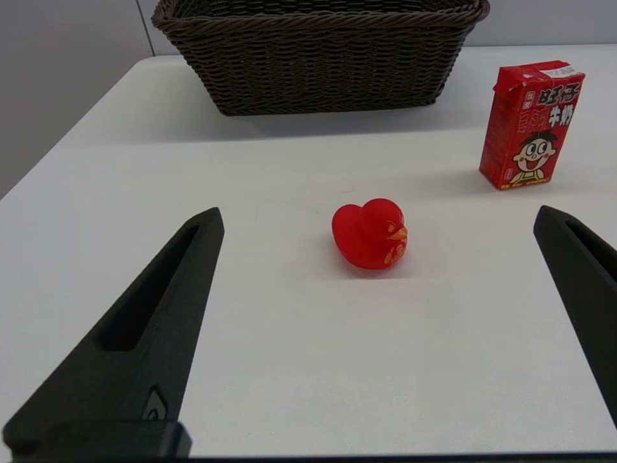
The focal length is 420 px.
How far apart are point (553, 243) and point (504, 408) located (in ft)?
0.38

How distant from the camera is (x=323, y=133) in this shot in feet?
1.32

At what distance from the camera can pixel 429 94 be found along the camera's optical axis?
412 mm

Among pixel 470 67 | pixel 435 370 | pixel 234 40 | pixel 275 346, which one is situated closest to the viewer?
pixel 435 370

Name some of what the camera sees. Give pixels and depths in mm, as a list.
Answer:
- red toy duck (370, 233): 240 mm

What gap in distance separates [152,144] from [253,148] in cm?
9.9

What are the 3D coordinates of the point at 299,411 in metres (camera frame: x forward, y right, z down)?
(0.194, -0.004, 0.084)

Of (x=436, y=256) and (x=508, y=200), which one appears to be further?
(x=508, y=200)

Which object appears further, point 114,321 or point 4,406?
point 4,406

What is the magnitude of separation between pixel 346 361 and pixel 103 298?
154 millimetres

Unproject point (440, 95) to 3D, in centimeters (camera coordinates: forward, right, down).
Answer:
(44.8, 14.7, -15.1)

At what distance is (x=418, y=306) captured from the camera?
0.23 meters

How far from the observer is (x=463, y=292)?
23.7cm

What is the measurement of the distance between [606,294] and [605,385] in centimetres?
1.9

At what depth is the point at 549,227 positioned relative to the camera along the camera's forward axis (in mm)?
106

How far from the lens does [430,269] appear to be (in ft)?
0.83

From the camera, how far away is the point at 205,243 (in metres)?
0.11

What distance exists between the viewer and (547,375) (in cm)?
19.2
